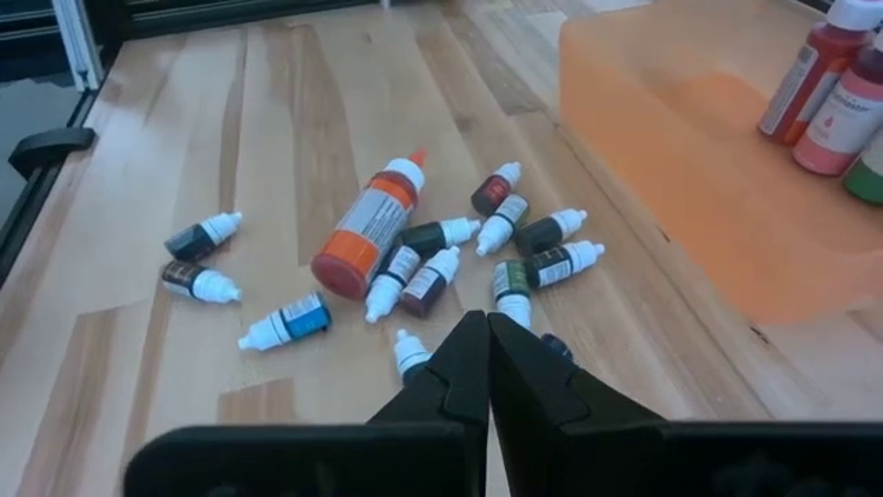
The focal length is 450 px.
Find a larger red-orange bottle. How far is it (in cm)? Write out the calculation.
Location: (345, 264)
Opposite edges: (352, 207), (397, 232)
Size in pixels = sqrt((397 - 352)^2 + (232 - 207)^2) = 51 px
Physical size ≈ 3.0 cm
Depth = focal length * physical size / size in pixels = 450 * 3.0 / 51 = 26.5 cm
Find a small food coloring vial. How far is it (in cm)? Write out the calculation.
Location: (195, 242)
Opposite edges: (171, 254), (240, 220)
Size in pixels = sqrt((240 - 171)^2 + (254 - 220)^2) = 77 px
Physical size ≈ 4.6 cm
Depth = focal length * physical size / size in pixels = 450 * 4.6 / 77 = 26.9 cm
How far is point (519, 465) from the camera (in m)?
0.077
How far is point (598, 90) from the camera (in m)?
0.314
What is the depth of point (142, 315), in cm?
26.2
